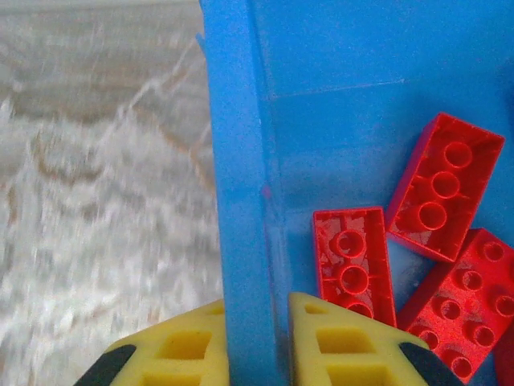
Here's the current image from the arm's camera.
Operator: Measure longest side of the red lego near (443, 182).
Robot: It measures roughly 2.5 inches.
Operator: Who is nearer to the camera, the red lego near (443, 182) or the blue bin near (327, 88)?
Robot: The red lego is nearer.
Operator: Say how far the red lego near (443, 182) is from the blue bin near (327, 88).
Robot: Around 3.0 inches.
